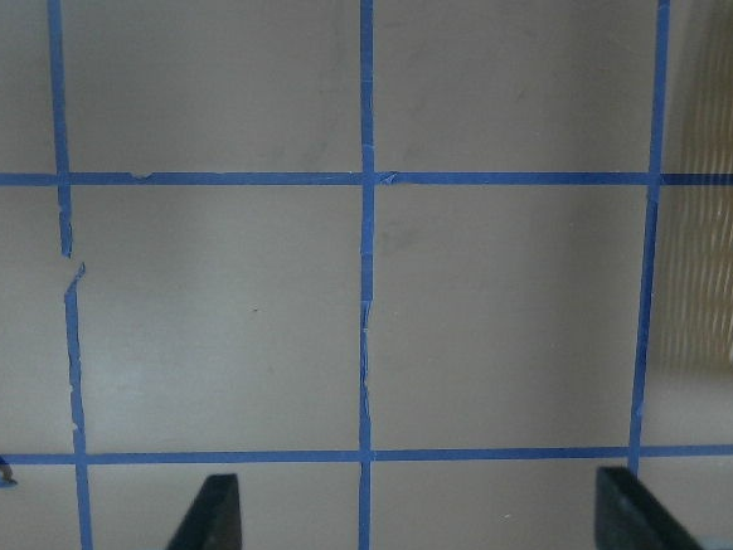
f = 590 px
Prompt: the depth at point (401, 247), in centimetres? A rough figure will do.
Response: About 49 cm

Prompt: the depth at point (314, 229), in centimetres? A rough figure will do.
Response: About 48 cm

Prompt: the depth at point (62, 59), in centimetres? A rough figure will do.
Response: About 46 cm

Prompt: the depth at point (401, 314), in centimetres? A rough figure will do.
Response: About 50 cm

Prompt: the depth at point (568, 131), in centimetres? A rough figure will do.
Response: About 48 cm

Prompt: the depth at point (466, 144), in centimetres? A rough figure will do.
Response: About 48 cm

